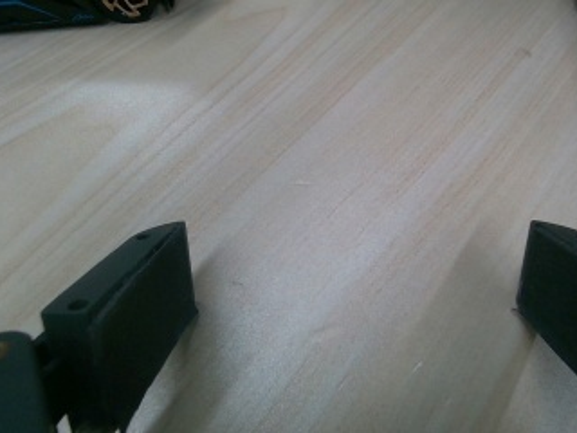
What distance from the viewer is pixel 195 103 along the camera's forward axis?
0.14m

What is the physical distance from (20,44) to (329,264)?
0.15 meters

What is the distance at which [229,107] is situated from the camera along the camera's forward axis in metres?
0.14

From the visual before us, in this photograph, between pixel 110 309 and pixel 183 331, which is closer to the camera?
pixel 110 309

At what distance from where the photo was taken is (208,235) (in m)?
0.11

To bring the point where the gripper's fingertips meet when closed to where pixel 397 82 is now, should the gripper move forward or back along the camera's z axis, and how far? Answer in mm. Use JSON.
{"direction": "forward", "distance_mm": 24}

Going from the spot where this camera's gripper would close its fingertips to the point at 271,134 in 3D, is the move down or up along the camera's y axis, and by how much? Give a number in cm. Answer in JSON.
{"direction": "up", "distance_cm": 3.4}

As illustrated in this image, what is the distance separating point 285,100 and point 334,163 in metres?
0.03

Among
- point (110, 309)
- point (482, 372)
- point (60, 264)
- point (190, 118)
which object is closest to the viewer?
point (110, 309)

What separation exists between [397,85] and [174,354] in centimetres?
11.1

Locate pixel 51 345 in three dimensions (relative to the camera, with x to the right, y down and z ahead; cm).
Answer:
(-3.5, 1.9, 6.0)

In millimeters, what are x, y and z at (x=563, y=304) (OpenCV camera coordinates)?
(54, 17, 72)

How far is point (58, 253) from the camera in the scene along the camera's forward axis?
113 mm

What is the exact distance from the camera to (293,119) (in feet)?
0.43

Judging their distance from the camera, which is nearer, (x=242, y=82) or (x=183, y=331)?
(x=183, y=331)

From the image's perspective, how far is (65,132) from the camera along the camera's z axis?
0.13 metres

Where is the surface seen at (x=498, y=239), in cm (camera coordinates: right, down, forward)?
(6.0, 0.6, 10.6)

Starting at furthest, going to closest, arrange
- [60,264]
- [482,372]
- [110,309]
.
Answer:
[60,264], [482,372], [110,309]

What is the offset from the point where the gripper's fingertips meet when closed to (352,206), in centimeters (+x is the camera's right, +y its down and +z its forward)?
(0.1, -1.1, 0.1)

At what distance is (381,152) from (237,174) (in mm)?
46

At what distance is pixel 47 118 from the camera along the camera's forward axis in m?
0.14

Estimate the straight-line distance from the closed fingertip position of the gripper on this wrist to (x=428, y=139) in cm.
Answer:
4.4

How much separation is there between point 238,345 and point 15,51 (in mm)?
141

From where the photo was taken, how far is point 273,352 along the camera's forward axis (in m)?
0.10

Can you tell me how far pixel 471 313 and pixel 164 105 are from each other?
4.56 inches

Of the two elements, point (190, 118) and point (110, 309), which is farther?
point (190, 118)

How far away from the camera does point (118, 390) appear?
2.52 inches
